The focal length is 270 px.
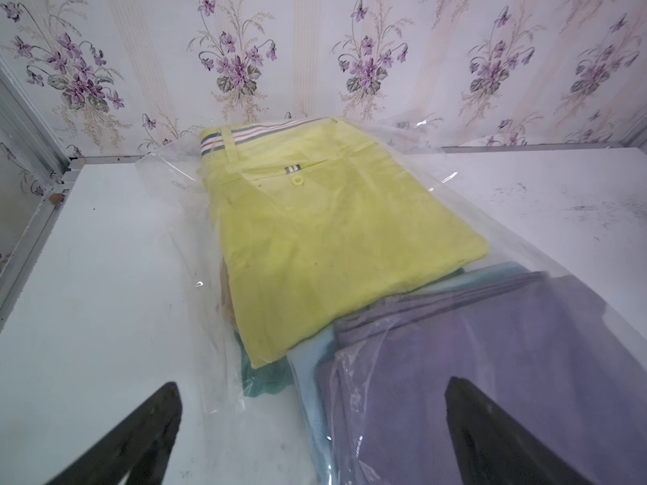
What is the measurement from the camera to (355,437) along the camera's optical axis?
0.648ft

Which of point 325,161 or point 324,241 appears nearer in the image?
point 324,241

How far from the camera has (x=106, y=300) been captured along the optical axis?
1.000 feet

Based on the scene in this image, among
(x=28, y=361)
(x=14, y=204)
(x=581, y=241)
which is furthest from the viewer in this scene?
(x=581, y=241)

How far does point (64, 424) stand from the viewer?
0.792ft

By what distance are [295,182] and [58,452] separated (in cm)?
31.5

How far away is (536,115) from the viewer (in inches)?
21.76

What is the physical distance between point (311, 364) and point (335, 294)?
0.196ft

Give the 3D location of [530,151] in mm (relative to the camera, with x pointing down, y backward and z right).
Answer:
(-173, -558, 419)

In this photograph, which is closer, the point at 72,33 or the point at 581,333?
the point at 581,333

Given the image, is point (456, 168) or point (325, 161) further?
point (456, 168)

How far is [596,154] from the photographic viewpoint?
22.58 inches

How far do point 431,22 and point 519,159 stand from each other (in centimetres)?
30.9

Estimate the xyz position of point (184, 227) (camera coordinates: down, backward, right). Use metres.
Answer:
(-0.019, -0.371, -0.193)

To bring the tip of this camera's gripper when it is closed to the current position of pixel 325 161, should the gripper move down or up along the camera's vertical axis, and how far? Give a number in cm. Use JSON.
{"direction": "up", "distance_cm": 14.4}

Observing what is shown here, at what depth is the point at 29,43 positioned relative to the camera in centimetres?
31.8

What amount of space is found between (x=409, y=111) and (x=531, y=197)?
0.253 metres

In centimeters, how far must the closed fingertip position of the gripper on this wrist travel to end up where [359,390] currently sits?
13.0

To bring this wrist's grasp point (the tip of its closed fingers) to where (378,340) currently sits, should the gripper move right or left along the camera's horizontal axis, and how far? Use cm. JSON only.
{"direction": "right", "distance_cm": 4.7}

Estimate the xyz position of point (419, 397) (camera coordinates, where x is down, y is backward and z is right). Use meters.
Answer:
(0.110, -0.208, 0.072)

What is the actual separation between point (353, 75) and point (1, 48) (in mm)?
448

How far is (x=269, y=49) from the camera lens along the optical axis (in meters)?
0.371

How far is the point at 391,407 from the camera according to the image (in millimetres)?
205

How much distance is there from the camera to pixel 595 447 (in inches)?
7.27

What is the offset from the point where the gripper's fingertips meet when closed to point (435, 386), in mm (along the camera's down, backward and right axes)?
(54, -116, 88)

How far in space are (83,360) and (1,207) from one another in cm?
25.8

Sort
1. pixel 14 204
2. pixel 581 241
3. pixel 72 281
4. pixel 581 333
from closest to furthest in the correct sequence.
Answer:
pixel 581 333 < pixel 72 281 < pixel 14 204 < pixel 581 241
